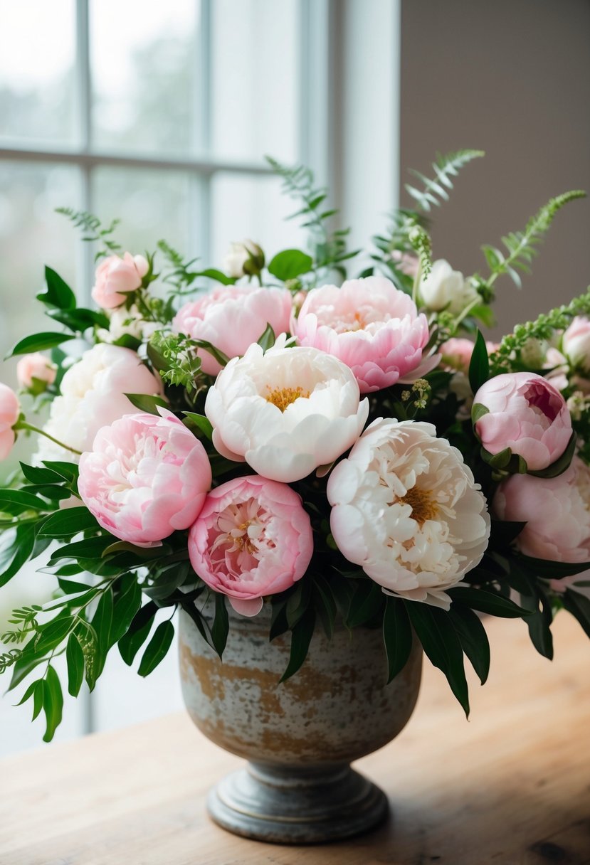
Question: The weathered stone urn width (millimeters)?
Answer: The weathered stone urn is roughly 213 millimeters across.

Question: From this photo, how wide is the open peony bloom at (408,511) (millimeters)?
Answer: Edge to edge, the open peony bloom at (408,511) spans 109 millimeters.

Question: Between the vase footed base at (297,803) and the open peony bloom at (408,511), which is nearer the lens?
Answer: Out of the open peony bloom at (408,511) and the vase footed base at (297,803), closest to the camera is the open peony bloom.

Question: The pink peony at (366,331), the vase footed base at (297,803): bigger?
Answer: Comparing the real dimensions of the pink peony at (366,331) and the vase footed base at (297,803), the bigger is the vase footed base.

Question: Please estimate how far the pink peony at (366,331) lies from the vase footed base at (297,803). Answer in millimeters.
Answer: The estimated distance from the vase footed base at (297,803) to the pink peony at (366,331) is 430 millimeters.

